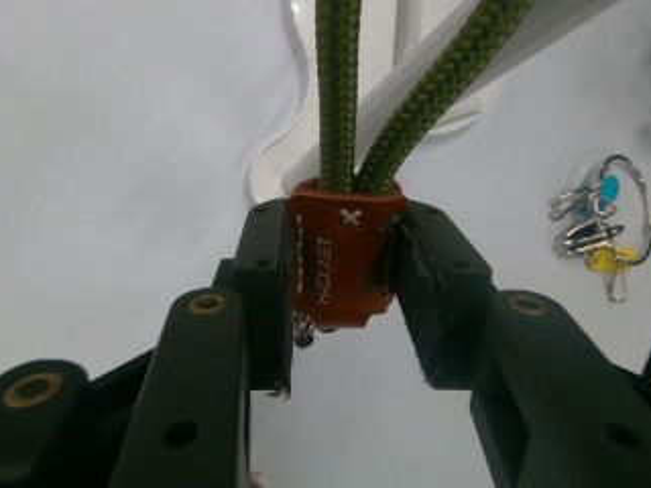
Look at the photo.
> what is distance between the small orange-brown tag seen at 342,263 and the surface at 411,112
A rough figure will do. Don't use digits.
Four centimetres
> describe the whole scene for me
A dark two-jaw gripper is holding a brown leather piece with white stitching, and two lengths of green braided cord come out of its top. Behind it is a pale surface with some white objects near the top. Off to the right is a metal ring with small clips and blue and yellow pieces on it.
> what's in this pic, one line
A dark gripper pinching a brown leather tab attached to green braided cord, above a pale surface with white items and a ring of small metal clips.
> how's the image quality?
A bit soft and grainy, with muted lighting
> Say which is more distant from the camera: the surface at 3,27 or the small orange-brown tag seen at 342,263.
The surface at 3,27
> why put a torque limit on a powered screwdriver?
It helps avoid stripping threads or damaging the screw by overtightening.
